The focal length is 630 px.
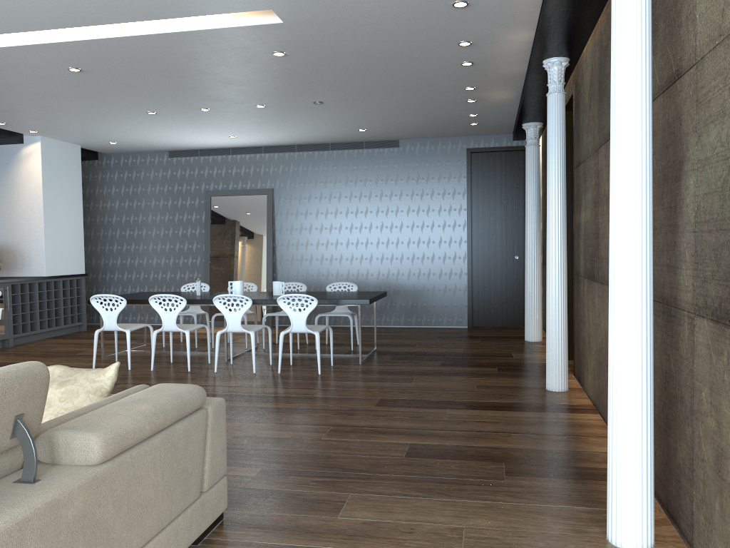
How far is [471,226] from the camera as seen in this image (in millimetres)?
9995

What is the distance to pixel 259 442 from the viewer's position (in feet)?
13.9

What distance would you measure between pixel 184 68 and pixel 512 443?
14.5ft

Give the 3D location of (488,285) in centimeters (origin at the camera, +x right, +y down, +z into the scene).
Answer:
(195, 19, 999)

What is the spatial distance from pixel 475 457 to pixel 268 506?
4.42 feet

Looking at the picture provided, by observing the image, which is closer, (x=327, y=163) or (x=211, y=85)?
(x=211, y=85)

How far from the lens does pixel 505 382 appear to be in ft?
19.6

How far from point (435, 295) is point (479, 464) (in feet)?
21.0

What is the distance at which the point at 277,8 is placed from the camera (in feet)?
14.8

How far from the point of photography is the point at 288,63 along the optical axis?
584 cm

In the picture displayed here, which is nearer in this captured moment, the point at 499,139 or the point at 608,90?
the point at 608,90

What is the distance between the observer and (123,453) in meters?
2.21

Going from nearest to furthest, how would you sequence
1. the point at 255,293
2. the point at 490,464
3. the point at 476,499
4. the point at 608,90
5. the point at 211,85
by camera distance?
the point at 476,499 → the point at 490,464 → the point at 608,90 → the point at 211,85 → the point at 255,293

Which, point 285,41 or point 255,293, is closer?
point 285,41

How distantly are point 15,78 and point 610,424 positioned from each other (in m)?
6.20

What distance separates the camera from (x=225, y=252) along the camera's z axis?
34.8 ft

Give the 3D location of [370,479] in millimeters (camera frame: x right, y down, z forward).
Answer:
(30, 1145, 3532)

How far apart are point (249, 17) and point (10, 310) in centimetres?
608

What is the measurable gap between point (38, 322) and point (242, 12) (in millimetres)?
6432

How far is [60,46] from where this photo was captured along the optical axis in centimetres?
525

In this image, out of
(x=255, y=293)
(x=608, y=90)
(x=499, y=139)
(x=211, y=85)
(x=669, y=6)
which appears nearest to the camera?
(x=669, y=6)

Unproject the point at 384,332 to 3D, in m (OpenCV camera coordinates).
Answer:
(0.30, 0.89, 9.53)

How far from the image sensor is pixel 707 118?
7.87 ft
